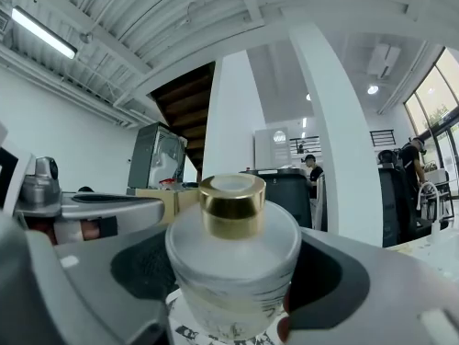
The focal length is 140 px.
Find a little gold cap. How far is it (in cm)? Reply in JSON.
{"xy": [231, 201], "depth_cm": 5.4}
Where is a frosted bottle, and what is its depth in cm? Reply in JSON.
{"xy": [231, 274], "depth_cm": 4.7}
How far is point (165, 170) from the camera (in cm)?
162.5
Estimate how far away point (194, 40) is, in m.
1.361
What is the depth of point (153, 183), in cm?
144.3
